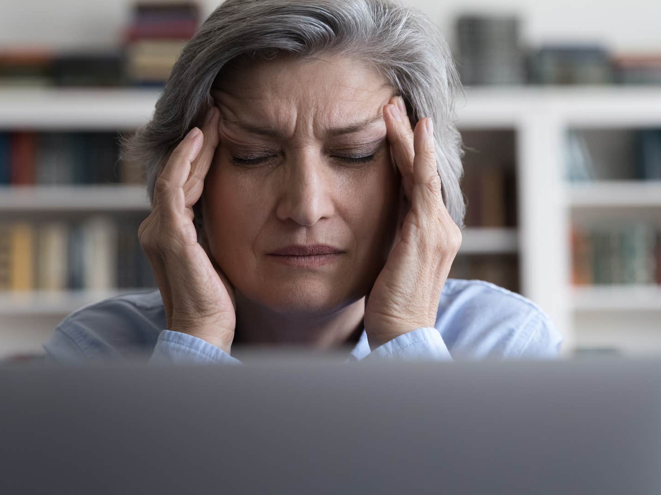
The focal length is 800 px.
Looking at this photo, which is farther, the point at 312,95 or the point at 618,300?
the point at 618,300

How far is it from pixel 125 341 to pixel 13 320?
219 centimetres

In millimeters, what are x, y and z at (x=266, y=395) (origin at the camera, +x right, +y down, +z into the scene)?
(-37, 87, 466)

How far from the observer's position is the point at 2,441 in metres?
0.47

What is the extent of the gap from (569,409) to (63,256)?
111 inches

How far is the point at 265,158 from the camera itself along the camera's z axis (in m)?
1.08

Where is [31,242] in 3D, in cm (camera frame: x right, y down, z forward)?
(-114, -2, 302)

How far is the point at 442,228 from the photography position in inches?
43.2

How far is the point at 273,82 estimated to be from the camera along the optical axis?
1.06 metres

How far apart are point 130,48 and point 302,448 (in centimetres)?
277

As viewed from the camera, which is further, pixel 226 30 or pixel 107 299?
pixel 107 299

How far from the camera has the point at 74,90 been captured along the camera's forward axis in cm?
301

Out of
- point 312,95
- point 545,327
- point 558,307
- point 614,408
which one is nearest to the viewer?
point 614,408

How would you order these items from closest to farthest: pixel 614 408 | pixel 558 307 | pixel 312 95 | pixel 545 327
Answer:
pixel 614 408 → pixel 312 95 → pixel 545 327 → pixel 558 307

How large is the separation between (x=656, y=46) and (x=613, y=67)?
0.40 m

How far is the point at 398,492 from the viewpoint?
18.5 inches

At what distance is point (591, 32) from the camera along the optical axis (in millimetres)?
3385

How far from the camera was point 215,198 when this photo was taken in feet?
3.70

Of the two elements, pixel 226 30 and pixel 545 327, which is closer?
pixel 226 30

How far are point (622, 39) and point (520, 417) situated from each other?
3256 millimetres

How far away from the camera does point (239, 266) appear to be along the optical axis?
3.60 feet

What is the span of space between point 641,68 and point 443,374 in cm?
293

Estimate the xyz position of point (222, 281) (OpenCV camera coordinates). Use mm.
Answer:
(-154, 48, 1134)
